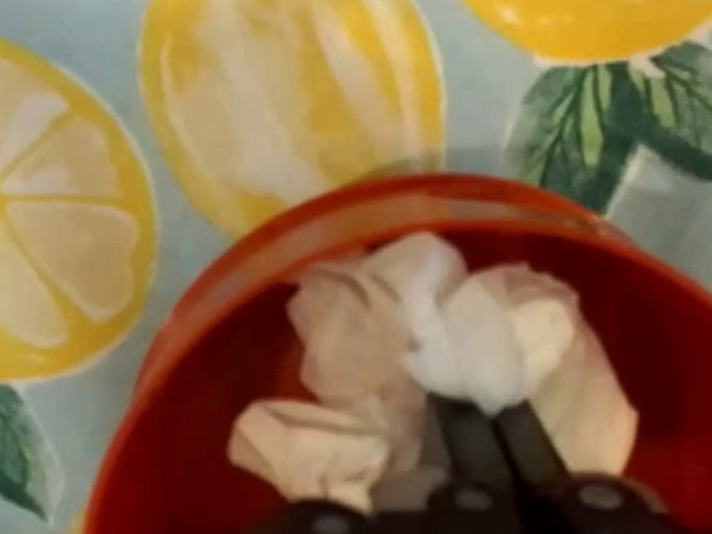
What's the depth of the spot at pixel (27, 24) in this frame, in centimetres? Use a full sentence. The estimated depth of the spot at pixel (27, 24) from the camera is 21.3 cm.
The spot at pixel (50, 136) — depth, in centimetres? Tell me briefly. The depth of the spot at pixel (50, 136) is 21.7 cm.
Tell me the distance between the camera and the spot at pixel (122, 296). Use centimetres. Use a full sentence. The depth at the spot at pixel (122, 296) is 22.4 cm.
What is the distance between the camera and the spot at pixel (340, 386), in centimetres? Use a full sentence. In camera coordinates, the spot at pixel (340, 386) has a depth of 17.8 cm.
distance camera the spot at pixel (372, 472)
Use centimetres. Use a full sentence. From the viewpoint of this photo, the spot at pixel (372, 472) is 16.7 cm away.
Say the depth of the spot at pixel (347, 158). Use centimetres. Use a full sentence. From the look of it, the spot at pixel (347, 158) is 22.0 cm from the camera.
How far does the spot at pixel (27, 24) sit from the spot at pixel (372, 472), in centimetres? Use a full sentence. The straight-line distance between the spot at pixel (372, 472) and the spot at pixel (27, 24) is 12.0 cm.
